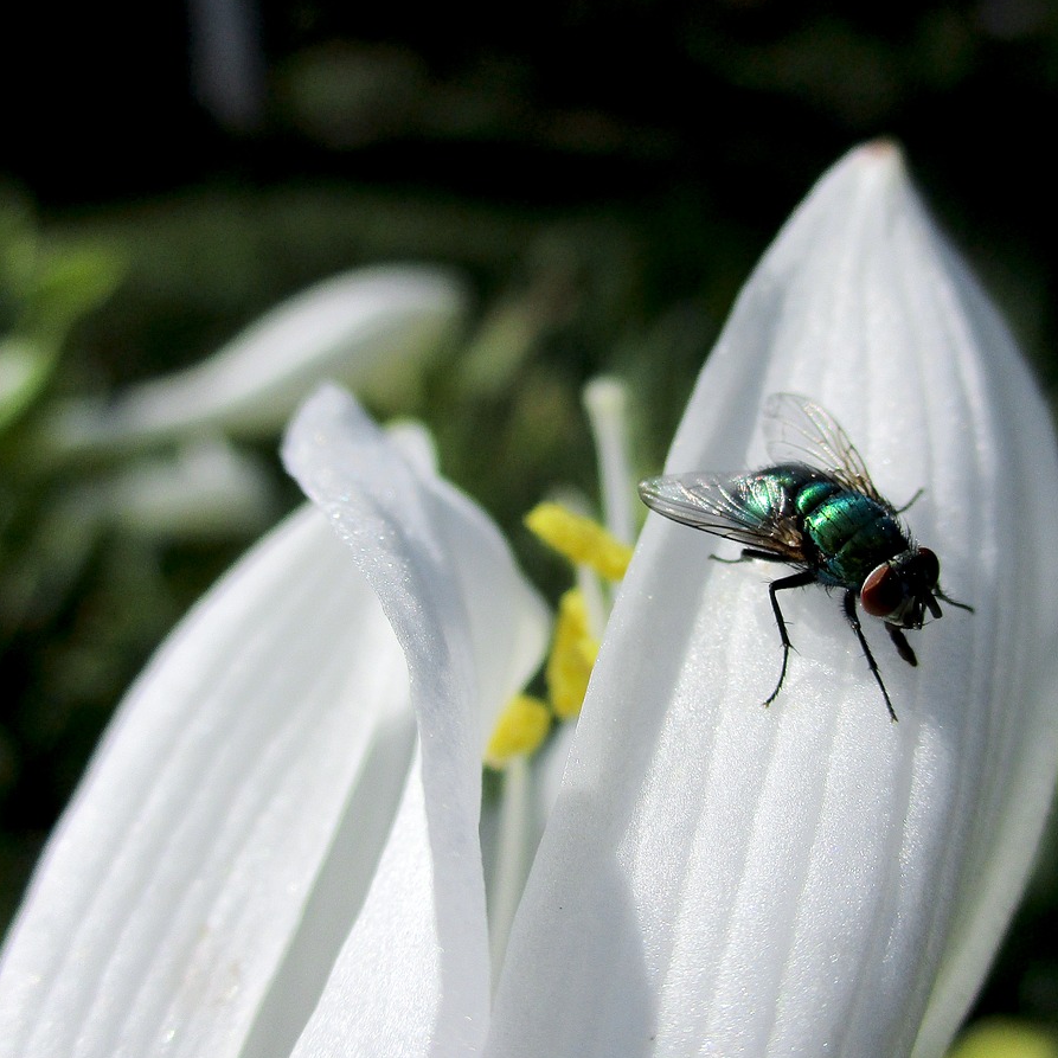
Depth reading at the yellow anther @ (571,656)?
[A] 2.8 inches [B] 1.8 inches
A

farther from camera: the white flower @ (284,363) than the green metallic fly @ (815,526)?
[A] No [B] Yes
B

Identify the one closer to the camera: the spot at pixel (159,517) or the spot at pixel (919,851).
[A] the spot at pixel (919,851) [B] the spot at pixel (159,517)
A

